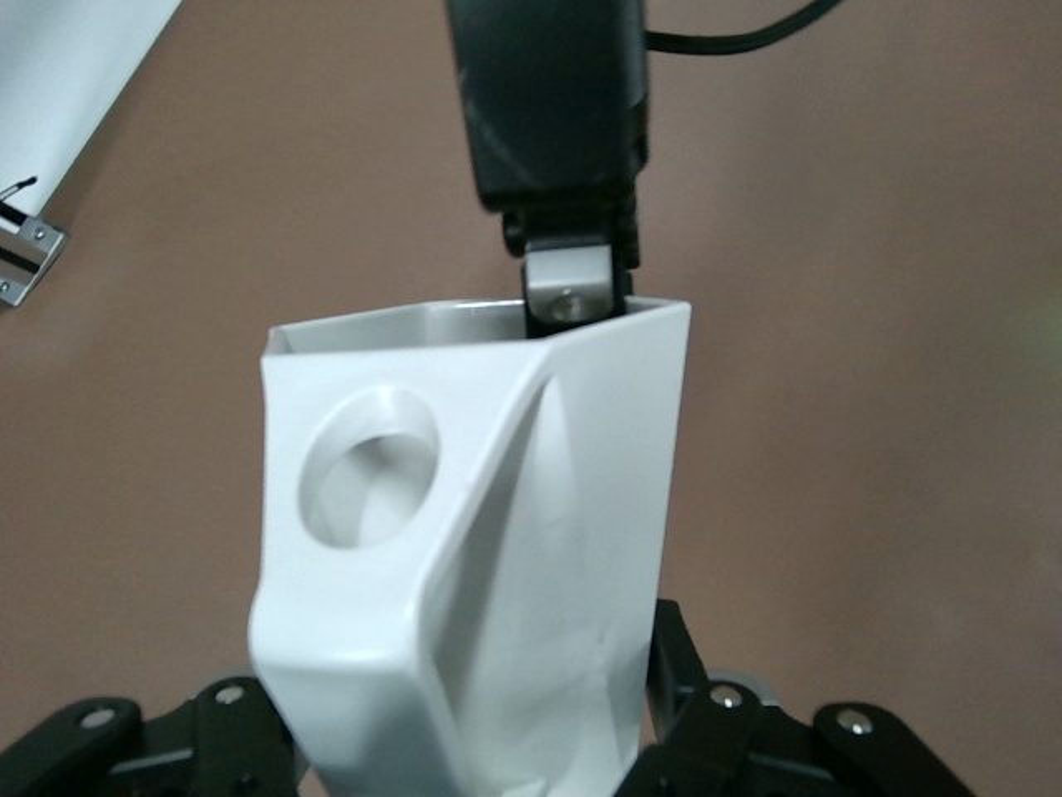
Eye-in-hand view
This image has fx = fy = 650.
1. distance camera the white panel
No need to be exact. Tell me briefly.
Estimated at 630 millimeters.
